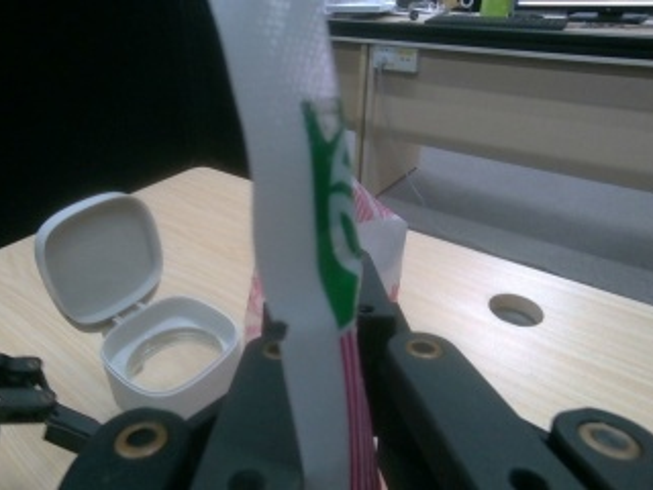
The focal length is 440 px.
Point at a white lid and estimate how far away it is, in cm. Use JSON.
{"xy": [98, 258], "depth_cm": 27.1}
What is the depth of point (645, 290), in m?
1.46
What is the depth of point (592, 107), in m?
1.30
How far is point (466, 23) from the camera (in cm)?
136.9
